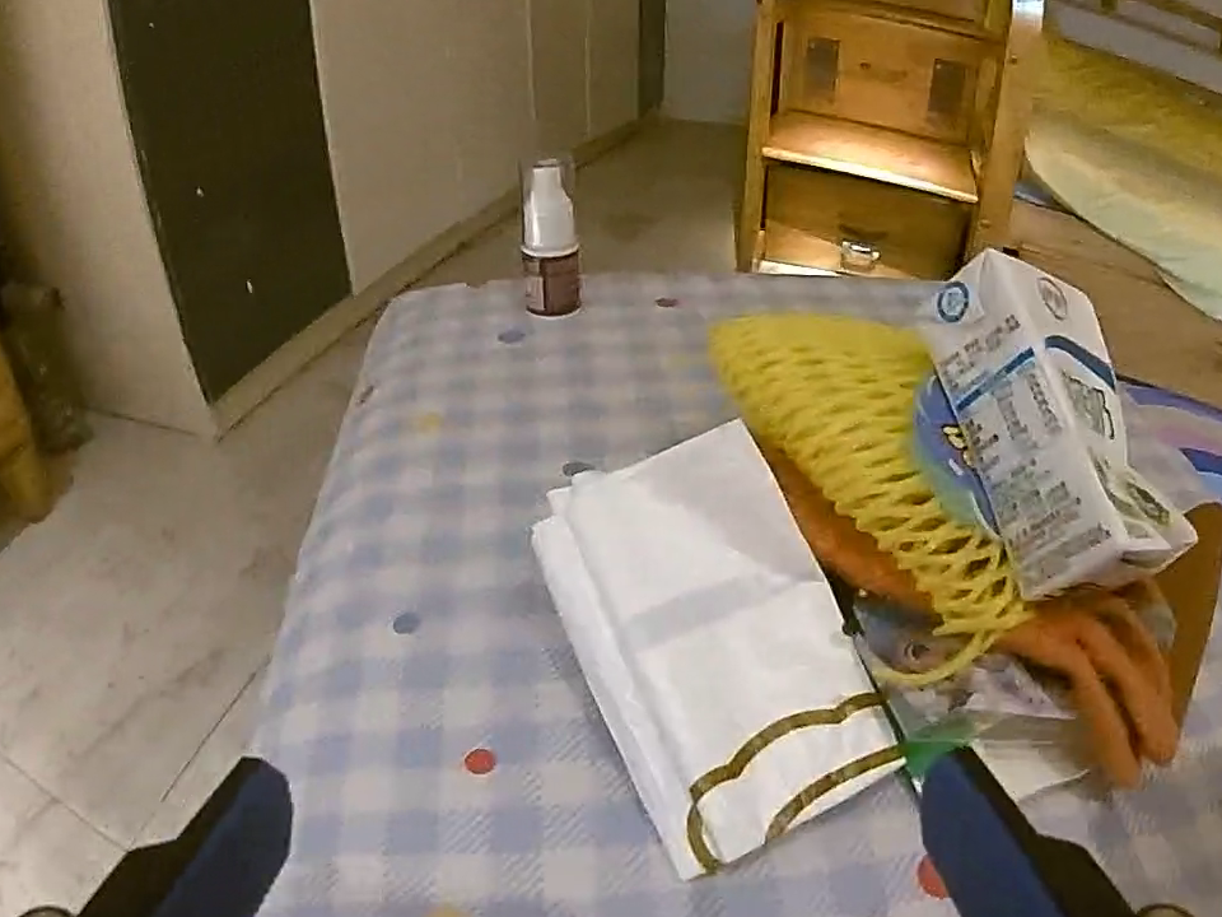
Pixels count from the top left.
Which horizontal direction does the white milk carton seen at (x=1041, y=432) take toward the white paper bag seen at (x=710, y=636) in this image, right or left?
left
From the white paper bag seen at (x=710, y=636), in which camera directions and by how much does the orange glove seen at (x=1105, y=674) lie? Left/right, up/down, forward/back please. In cm, please.
right: 12 cm, down: 1 cm, back: 2 cm
When the small brown bottle is moved to the white milk carton seen at (x=1041, y=432), does it go right or left in the photo?
right
Robot gripper fingers open to 10 cm: is the white paper bag seen at (x=710, y=636) too wide to fit between them? Yes or no?
no
